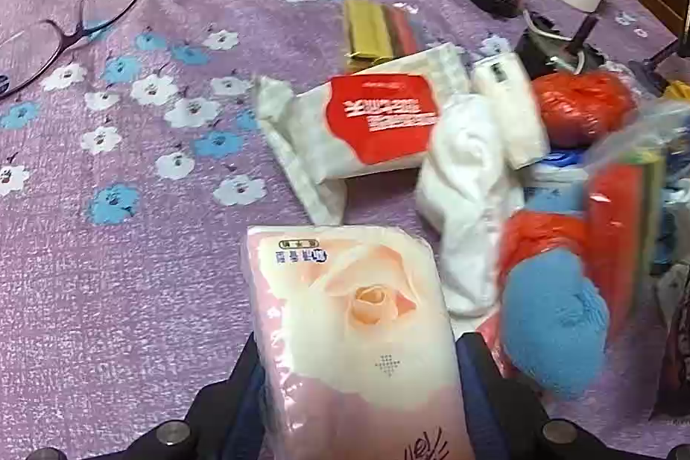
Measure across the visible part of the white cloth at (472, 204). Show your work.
Physical span ≈ 4.0 cm
Endpoints: (425, 218), (521, 191)
Span in the image = √((521 - 425)² + (218 - 191)²) = 100 px
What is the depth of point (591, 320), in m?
0.130
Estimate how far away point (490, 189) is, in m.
0.166
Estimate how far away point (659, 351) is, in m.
0.194
